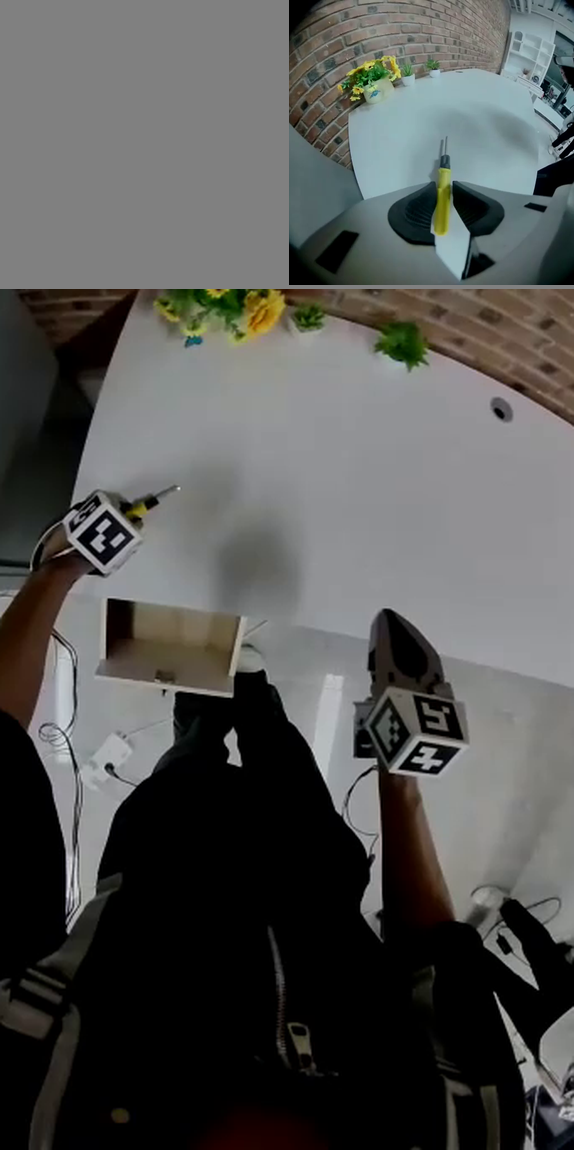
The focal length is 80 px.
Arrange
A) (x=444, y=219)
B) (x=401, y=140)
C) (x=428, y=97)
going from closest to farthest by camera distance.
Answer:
(x=444, y=219) < (x=401, y=140) < (x=428, y=97)

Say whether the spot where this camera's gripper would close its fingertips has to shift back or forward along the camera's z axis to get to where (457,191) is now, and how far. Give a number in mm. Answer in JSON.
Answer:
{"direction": "back", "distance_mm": 24}

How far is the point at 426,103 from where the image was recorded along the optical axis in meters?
0.225

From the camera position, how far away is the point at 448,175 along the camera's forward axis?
0.352 ft

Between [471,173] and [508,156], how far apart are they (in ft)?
0.260

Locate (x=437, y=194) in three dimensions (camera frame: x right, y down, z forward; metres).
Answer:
(0.007, 0.066, 0.098)

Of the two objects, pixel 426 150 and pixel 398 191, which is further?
pixel 426 150

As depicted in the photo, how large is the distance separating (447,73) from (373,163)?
64.4cm

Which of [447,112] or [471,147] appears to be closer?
[471,147]

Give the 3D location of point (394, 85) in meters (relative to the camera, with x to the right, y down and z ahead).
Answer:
(-0.191, -0.279, 0.361)

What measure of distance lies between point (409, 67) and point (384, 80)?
14.5 centimetres

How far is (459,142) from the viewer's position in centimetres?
13.9

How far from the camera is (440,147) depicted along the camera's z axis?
138 mm

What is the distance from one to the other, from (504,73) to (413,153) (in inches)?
92.15

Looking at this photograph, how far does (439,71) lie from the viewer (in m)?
0.379

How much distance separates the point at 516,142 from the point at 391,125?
27.8cm

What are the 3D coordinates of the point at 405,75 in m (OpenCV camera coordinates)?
(-0.123, -0.288, 0.307)

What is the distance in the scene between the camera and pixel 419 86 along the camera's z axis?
1.061 feet

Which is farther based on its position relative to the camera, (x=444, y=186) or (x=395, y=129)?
(x=395, y=129)

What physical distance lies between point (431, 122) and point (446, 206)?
0.151 meters

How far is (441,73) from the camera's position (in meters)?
0.471

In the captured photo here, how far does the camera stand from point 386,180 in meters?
0.116

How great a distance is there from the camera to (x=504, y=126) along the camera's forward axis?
150 mm

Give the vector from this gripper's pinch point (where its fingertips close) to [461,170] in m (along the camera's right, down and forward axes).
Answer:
(0.021, -0.012, 0.003)

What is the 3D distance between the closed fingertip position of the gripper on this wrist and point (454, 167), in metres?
0.021

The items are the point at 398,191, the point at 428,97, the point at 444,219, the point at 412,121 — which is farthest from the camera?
the point at 428,97

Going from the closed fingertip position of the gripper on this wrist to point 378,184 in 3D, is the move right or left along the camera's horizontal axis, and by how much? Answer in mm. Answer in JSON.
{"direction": "left", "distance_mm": 105}
